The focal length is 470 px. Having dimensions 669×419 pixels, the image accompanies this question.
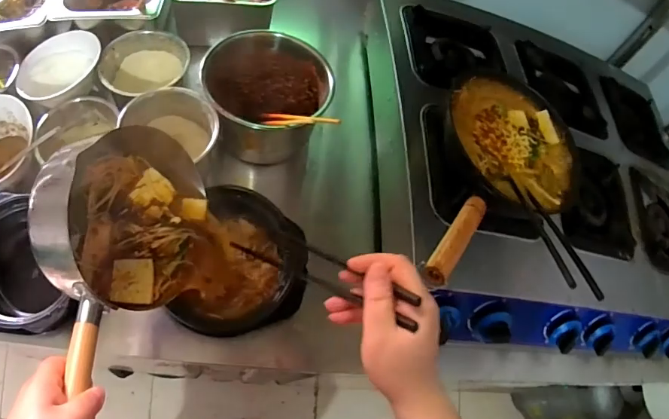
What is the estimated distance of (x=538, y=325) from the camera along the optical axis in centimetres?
63.5

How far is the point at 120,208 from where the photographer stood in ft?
1.51

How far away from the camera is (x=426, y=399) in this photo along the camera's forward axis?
332mm

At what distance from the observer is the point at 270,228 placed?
58.4 cm

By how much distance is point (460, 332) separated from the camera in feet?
2.00

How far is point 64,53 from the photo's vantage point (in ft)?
2.15

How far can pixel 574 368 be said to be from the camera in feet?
2.60

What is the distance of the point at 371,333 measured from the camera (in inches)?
13.04
